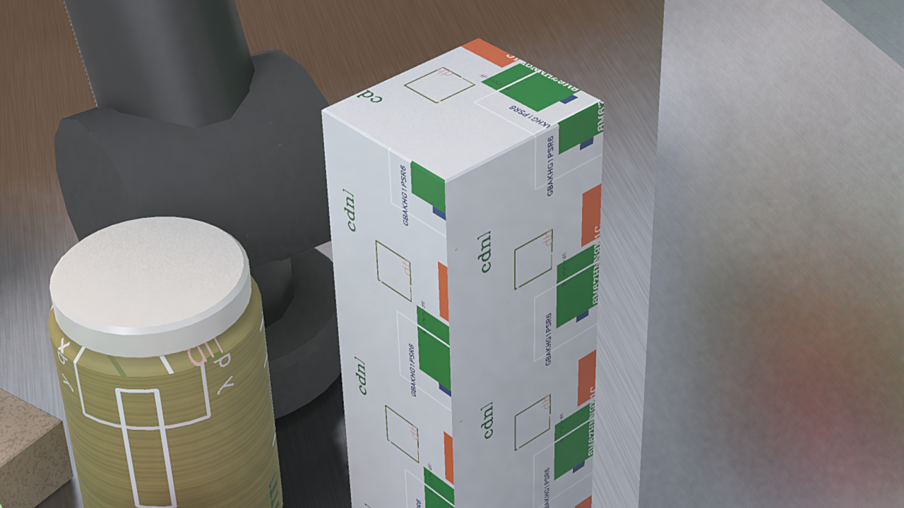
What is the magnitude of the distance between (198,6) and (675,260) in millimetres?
307

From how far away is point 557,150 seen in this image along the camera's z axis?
0.629 m

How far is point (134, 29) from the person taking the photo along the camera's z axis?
769mm

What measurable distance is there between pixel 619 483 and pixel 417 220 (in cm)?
23.4

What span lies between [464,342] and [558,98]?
3.71 inches

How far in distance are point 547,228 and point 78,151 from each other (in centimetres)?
25.4

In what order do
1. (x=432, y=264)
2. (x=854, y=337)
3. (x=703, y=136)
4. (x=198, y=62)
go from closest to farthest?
(x=854, y=337)
(x=703, y=136)
(x=432, y=264)
(x=198, y=62)

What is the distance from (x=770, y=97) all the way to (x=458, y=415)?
229 millimetres

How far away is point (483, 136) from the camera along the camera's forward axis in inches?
24.29

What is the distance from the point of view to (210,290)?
0.698 metres

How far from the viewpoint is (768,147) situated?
47.6cm

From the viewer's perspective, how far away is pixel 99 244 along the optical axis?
0.725 m

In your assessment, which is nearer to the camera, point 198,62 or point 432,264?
point 432,264

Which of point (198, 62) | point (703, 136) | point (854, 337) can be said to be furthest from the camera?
point (198, 62)

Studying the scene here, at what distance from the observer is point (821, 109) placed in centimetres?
44.4

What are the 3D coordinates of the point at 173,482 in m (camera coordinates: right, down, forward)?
(-0.113, 0.093, 0.719)

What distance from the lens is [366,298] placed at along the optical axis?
2.188 feet

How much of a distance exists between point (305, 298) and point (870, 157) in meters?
0.469

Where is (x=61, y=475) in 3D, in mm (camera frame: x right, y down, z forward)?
(-177, 100, 804)

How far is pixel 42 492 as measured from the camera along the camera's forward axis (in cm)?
79.7

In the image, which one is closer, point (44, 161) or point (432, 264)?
point (432, 264)

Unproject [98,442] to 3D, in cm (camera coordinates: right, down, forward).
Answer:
(-14.2, 7.6, 71.4)

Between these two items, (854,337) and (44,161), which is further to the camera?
(44,161)
